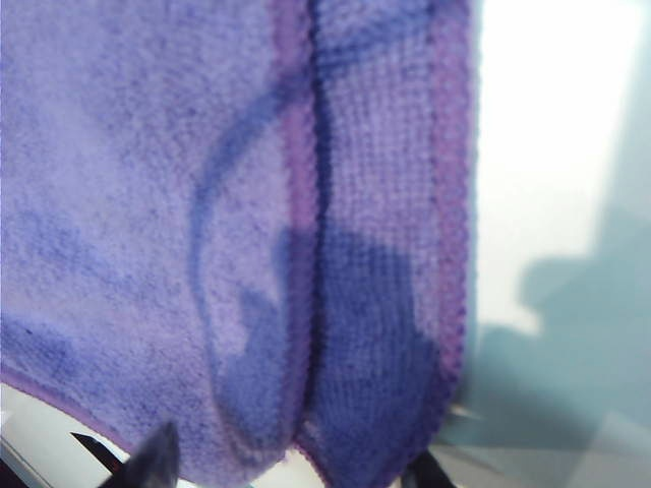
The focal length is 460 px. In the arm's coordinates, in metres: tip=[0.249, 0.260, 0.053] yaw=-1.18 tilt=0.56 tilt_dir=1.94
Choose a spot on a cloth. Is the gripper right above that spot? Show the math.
Cloth: at (306, 255)
Where the gripper would land: (305, 402)
Gap right in the picture ~ -0.002 m
Gap up in the picture ~ 0.035 m
Picture right, in the arm's axes = (cos(yaw), sin(yaw)) = (cos(-1.18), sin(-1.18)) = (0.381, -0.925)
Picture up, in the arm's axes = (-sin(yaw), cos(yaw)) = (0.925, 0.381)
Move = gap right * picture right + gap up * picture up = -0.002 * (0.381, -0.925) + 0.035 * (0.925, 0.381) = (0.032, 0.015) m
New position = tip + move = (0.249, 0.260) + (0.032, 0.015) = (0.281, 0.275) m
Length of the move = sqrt(0.032**2 + 0.015**2) = 0.035 m
Lined up (within 0.02 m)? 0.035 >= 0.02, so no
